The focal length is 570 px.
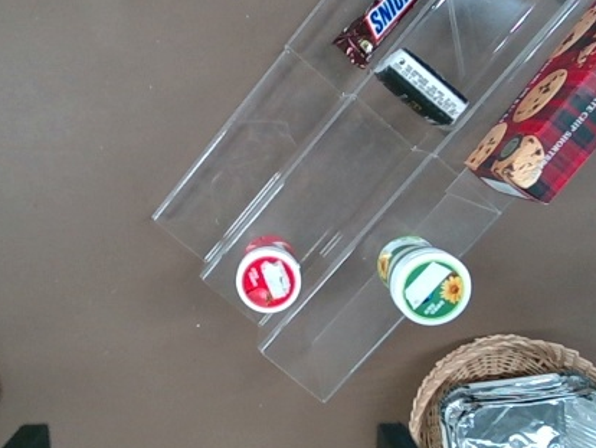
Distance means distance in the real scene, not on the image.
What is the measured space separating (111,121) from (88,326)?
235 millimetres

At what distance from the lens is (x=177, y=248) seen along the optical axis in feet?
2.076

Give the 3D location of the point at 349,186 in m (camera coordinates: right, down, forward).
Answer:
(0.054, -0.040, 0.623)

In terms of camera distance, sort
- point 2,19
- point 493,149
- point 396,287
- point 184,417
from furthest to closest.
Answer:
point 184,417 > point 2,19 > point 493,149 > point 396,287

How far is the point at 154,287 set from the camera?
63.5 centimetres

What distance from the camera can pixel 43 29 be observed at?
0.584m

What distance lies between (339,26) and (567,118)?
0.881 ft

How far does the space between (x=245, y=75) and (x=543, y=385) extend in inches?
17.67

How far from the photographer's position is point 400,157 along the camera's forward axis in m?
0.621

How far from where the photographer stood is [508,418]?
625 mm

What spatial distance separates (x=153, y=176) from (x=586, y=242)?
47.1cm

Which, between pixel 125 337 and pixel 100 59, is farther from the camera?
pixel 125 337

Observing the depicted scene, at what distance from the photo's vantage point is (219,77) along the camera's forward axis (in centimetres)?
60.1

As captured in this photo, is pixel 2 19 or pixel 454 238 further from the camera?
pixel 2 19

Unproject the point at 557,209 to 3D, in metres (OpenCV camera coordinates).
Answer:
(0.274, -0.015, 0.632)

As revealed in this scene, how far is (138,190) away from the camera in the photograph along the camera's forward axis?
2.024 feet

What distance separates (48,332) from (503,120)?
0.527 meters

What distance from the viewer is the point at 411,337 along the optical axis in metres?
0.658

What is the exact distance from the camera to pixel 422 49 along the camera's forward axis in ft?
1.959

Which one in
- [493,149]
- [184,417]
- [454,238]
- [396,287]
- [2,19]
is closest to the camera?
[396,287]

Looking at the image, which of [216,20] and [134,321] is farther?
[134,321]

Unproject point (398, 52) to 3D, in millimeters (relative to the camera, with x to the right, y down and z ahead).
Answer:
(77, -133, 452)

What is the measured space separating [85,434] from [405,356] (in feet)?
1.272
